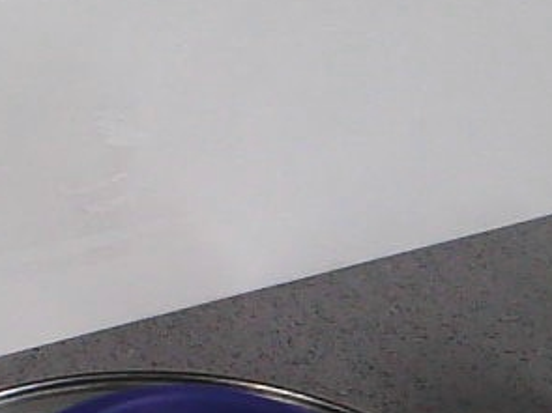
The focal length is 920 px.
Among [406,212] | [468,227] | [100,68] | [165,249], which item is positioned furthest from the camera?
[468,227]

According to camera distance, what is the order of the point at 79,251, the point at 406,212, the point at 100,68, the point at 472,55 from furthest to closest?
the point at 406,212 > the point at 472,55 > the point at 79,251 > the point at 100,68

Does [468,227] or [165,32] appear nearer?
[165,32]

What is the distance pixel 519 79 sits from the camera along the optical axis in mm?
511

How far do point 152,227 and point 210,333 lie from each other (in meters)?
0.06

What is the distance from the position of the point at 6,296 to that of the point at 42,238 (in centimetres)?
3.2

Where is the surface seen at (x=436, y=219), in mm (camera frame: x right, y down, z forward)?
(90, 8, 538)

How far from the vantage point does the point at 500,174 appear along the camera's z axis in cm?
54.6

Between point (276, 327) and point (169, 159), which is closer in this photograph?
point (169, 159)

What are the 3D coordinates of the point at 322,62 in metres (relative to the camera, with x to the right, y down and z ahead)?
(0.021, -0.066, 0.432)

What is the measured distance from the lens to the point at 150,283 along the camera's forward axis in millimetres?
444

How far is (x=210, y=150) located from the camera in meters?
0.42

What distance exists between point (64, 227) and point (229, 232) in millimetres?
90

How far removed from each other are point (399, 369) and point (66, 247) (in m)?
0.17

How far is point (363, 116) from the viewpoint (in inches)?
18.26

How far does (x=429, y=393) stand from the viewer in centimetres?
43.5

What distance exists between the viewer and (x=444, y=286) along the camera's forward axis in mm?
510

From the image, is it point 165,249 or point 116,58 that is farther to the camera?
point 165,249

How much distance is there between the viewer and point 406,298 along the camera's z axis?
49.6 cm

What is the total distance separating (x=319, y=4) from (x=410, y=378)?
177mm

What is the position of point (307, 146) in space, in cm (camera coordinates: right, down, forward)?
(1.5, -2.9, 45.4)

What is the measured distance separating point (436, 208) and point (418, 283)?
0.05 metres

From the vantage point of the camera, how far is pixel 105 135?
1.269 feet
